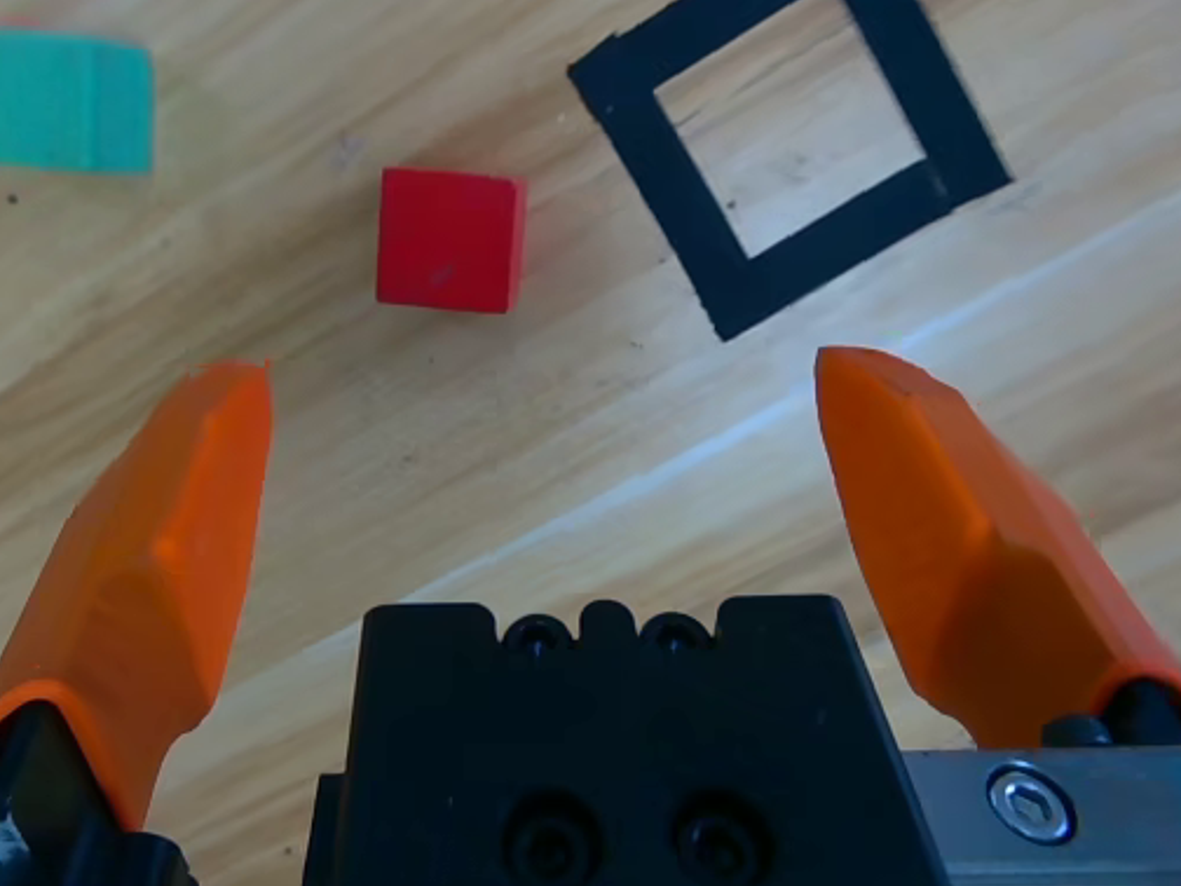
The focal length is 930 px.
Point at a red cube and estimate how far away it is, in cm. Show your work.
Location: (446, 235)
Edge pixels: (446, 311), (456, 173)
Span in the image = √((456 - 446)² + (311 - 173)²) = 138 px
Physical span ≈ 4.0 cm
Distance from the camera = focal length · physical span / span in the image = 930 · 4.0 / 138 = 27.0 cm
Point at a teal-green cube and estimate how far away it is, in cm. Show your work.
Location: (62, 99)
Edge pixels: (55, 169), (63, 33)
Span in the image = √((63 - 55)² + (169 - 33)²) = 136 px
Physical span ≈ 4.0 cm
Distance from the camera = focal length · physical span / span in the image = 930 · 4.0 / 136 = 27.4 cm
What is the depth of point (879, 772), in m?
0.066
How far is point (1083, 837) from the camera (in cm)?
6.6
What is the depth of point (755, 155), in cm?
29.4
